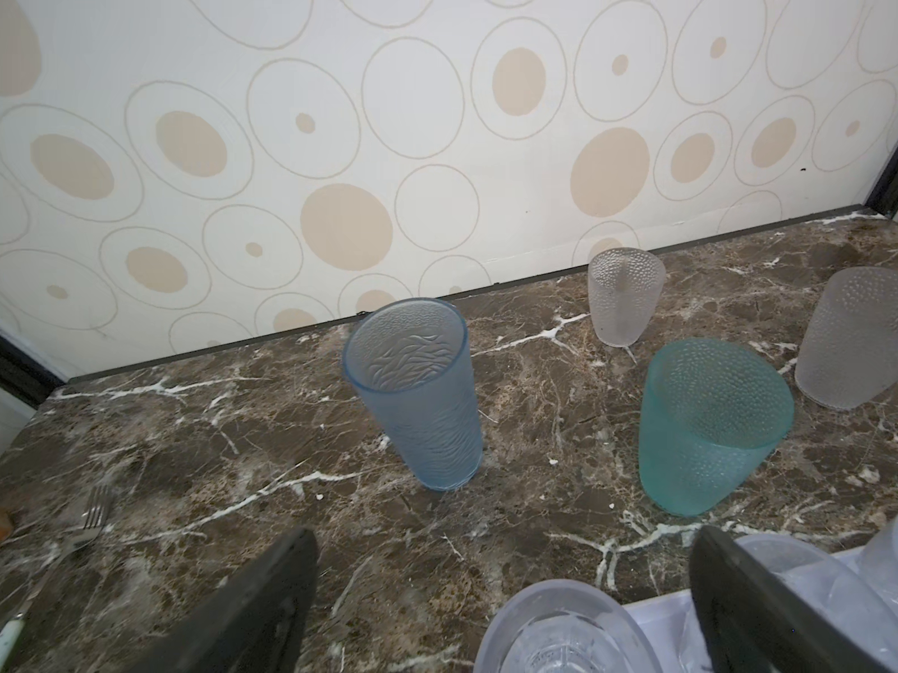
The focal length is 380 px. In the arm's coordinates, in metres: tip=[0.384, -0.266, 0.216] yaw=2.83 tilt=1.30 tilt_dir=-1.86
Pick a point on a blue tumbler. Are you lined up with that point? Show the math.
Blue tumbler: pixel (406, 358)
Going straight down, the gripper lands: below the image
Offset right in the image ≈ -0.079 m
Offset up in the image ≈ 0.171 m
Image right, in the arm's axes = (cos(yaw), sin(yaw)) = (cos(2.83), sin(2.83)) = (-0.952, 0.307)
Image up, in the arm's axes = (-sin(yaw), cos(yaw)) = (-0.307, -0.952)
Move = offset right × image right + offset up × image up = -0.079 × (-0.952, 0.307) + 0.171 × (-0.307, -0.952) = (0.023, -0.187) m
New position = tip + move = (0.384, -0.266) + (0.023, -0.187) = (0.407, -0.453) m
Distance to move = √(0.023² + (-0.187)²) = 0.188 m
Lined up (within 0.02 m)? 0.188 ≥ 0.02, so no
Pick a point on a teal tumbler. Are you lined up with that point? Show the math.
Teal tumbler: pixel (698, 464)
Going straight down, the gripper lands: below the image
Offset right in the image ≈ 0.109 m
Offset up in the image ≈ 0.081 m
Image right, in the arm's axes = (cos(yaw), sin(yaw)) = (cos(2.83), sin(2.83)) = (-0.952, 0.307)
Image up, in the arm's axes = (-sin(yaw), cos(yaw)) = (-0.307, -0.952)
Move = offset right × image right + offset up × image up = 0.109 × (-0.952, 0.307) + 0.081 × (-0.307, -0.952) = (-0.129, -0.044) m
New position = tip + move = (0.384, -0.266) + (-0.129, -0.044) = (0.255, -0.310) m
Distance to move = √((-0.129)² + (-0.044)²) = 0.136 m
Lined up (within 0.02 m)? 0.136 ≥ 0.02, so no
